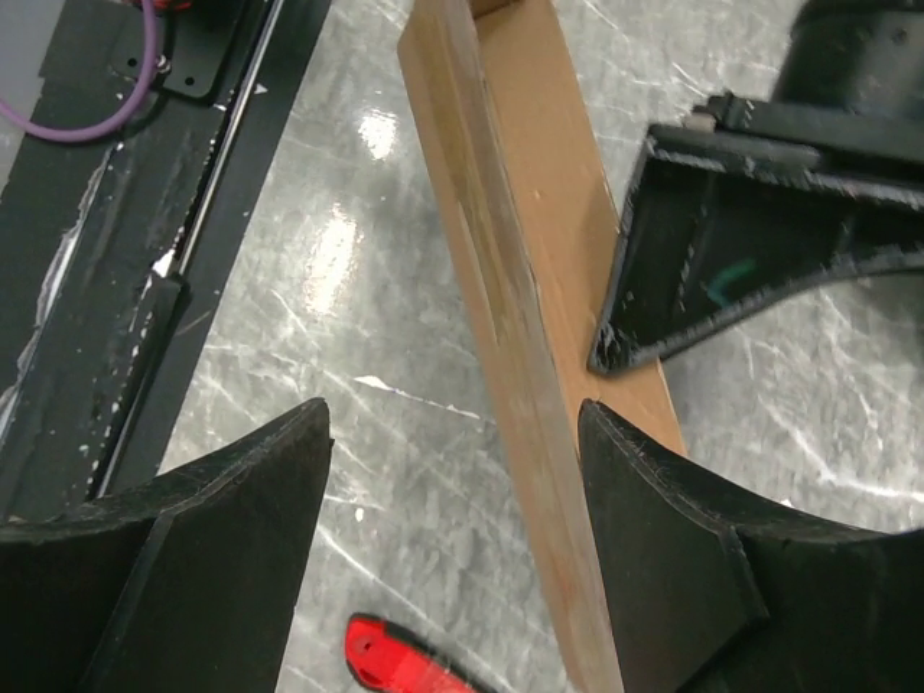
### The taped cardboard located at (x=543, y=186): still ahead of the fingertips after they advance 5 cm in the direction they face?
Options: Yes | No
Yes

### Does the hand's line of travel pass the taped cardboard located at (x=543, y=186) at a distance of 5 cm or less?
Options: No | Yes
Yes

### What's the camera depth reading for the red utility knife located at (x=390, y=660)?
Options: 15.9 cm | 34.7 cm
34.7 cm

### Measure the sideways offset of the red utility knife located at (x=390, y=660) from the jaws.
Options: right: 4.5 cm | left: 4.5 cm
left: 4.5 cm

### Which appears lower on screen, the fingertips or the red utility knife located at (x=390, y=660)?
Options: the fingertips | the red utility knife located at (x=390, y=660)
the red utility knife located at (x=390, y=660)

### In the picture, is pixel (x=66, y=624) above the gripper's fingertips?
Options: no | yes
no

